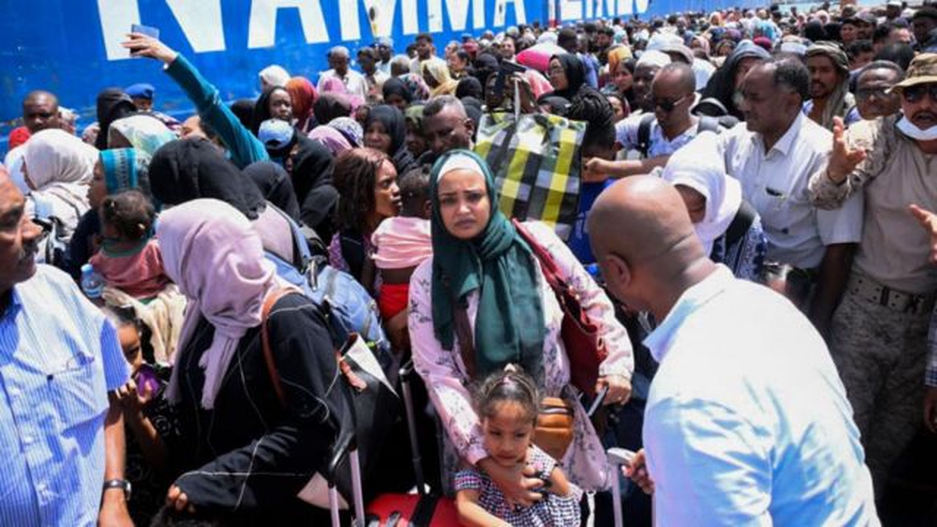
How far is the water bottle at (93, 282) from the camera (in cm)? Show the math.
Opposite edges: (91, 264), (89, 298)
Physical span ≈ 14.6 cm
Apparent span = √((91 − 89)² + (298 − 264)²) = 34 px
Focal length ≈ 740 px
Depth = focal length × physical span / apparent span = 740 × 14.6 / 34 = 317.8 cm
